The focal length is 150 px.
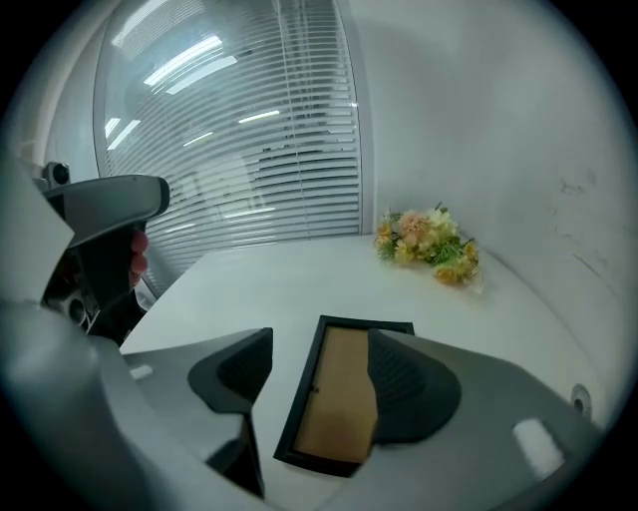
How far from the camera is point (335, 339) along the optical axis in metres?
0.167

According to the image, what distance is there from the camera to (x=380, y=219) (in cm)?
40.1

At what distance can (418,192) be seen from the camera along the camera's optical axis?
357 mm

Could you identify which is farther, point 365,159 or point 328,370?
point 365,159

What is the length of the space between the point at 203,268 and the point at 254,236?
0.177 meters

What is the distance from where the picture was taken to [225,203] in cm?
39.3

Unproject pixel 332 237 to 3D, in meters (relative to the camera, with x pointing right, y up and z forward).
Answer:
(0.041, 0.051, 0.454)

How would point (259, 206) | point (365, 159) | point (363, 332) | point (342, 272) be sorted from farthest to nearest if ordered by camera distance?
point (259, 206) → point (365, 159) → point (342, 272) → point (363, 332)

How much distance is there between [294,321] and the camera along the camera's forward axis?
19.9 cm

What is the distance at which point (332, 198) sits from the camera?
401 millimetres

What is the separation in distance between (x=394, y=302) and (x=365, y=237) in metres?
0.238

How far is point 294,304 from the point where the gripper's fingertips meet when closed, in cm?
12.7

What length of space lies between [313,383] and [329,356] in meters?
0.034

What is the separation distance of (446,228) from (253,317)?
0.366 m

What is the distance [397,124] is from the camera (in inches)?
11.12

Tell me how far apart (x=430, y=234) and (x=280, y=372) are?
0.325 meters

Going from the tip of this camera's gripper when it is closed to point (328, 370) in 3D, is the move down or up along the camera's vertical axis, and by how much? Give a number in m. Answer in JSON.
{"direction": "down", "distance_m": 0.070}

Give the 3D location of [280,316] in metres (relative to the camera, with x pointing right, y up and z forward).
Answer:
(-0.057, -0.093, 0.208)

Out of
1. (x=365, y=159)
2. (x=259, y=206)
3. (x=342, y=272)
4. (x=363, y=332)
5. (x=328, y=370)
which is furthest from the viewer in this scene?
(x=259, y=206)

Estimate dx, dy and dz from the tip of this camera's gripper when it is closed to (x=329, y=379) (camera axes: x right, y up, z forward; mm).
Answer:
(18, -74, 19)

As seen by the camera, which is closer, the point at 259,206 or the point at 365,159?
the point at 365,159

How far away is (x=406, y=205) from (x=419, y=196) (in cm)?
4.7

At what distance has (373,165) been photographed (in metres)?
0.341

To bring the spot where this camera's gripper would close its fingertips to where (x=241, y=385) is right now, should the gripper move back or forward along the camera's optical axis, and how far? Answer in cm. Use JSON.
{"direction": "back", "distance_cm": 5.4}

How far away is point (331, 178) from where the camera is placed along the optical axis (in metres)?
0.377

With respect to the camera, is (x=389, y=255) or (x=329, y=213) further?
(x=329, y=213)

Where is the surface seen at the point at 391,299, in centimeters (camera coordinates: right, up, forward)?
(10.9, -7.0, 21.0)
